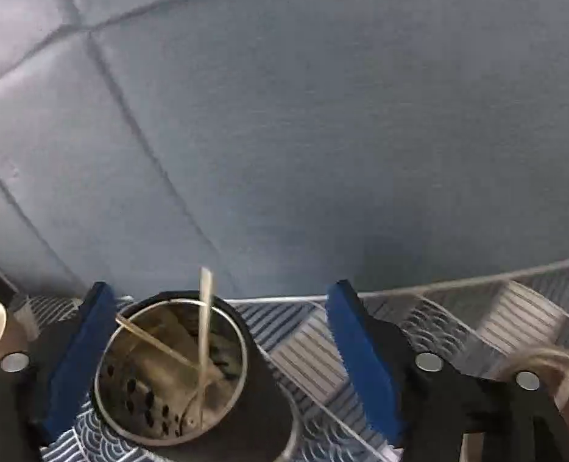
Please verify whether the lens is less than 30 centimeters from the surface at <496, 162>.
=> Yes.
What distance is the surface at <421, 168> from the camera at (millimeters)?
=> 254 millimeters.
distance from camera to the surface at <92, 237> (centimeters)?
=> 34.6 centimeters.
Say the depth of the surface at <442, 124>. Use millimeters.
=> 225 millimeters.
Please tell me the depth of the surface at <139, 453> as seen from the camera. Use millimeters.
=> 305 millimeters.
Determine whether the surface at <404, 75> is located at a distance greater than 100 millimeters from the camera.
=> Yes.
